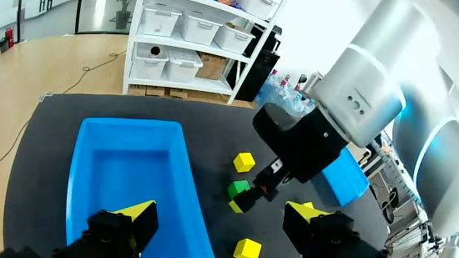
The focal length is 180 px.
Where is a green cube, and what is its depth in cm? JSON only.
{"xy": [237, 186], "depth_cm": 30.7}
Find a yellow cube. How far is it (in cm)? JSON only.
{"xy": [248, 249], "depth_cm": 23.1}
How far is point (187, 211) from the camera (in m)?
0.23
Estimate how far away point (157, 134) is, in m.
0.29
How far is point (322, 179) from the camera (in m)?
0.48
